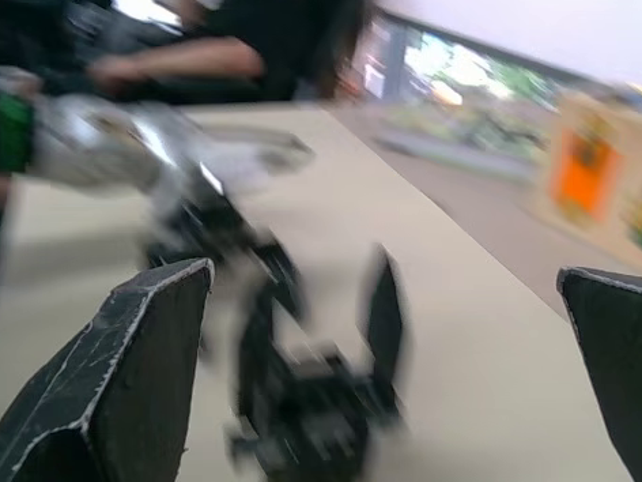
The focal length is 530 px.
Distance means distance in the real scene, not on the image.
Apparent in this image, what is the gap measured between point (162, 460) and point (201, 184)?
30.8cm

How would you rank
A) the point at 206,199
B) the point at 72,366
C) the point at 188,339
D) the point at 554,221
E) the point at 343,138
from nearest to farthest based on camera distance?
the point at 72,366, the point at 188,339, the point at 206,199, the point at 554,221, the point at 343,138

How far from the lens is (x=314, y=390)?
0.767 feet

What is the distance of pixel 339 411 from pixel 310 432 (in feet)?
0.048

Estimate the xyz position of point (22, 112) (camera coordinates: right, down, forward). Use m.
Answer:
(-0.199, -0.086, 0.365)

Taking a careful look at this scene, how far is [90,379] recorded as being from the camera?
6.5 cm

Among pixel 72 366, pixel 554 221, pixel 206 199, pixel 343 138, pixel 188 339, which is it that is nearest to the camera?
pixel 72 366

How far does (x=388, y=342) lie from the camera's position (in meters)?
0.225

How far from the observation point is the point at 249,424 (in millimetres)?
231

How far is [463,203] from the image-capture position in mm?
550

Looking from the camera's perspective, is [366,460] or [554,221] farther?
[554,221]

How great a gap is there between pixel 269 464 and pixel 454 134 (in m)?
0.527

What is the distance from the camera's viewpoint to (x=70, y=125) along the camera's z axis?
1.241 feet

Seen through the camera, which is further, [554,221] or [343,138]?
[343,138]

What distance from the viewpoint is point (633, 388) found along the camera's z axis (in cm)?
7.9

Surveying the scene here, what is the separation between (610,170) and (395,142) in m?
0.287

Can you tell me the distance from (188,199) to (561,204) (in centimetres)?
35.3

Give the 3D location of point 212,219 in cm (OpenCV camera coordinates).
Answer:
(-7.1, -1.4, 36.2)

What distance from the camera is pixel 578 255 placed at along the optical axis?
1.554 feet

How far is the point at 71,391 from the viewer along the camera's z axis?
0.063 metres

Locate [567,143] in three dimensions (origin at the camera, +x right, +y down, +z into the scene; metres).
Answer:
(0.236, -0.092, 0.492)

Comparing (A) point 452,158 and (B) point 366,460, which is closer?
(B) point 366,460
